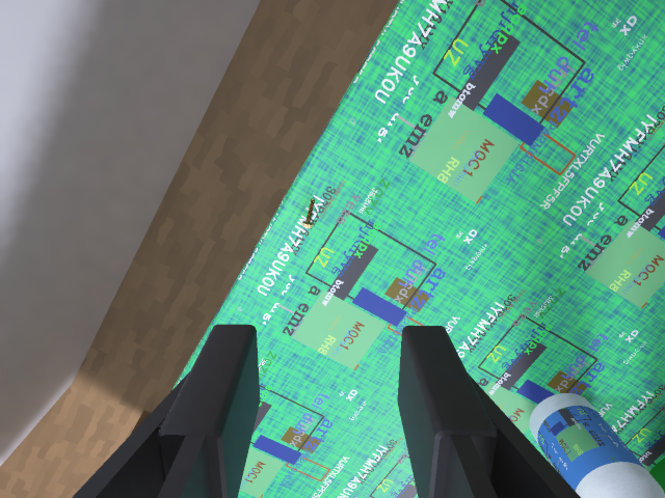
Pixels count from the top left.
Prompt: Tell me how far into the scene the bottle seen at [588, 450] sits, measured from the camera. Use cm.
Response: 29.8

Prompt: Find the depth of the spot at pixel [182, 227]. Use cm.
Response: 113.2

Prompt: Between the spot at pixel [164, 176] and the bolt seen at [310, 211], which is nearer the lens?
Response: bolt seen at [310, 211]

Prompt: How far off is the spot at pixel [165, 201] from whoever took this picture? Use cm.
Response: 110.8

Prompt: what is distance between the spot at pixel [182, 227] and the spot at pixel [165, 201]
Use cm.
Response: 7.6

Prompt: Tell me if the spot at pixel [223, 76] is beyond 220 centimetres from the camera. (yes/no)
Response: no

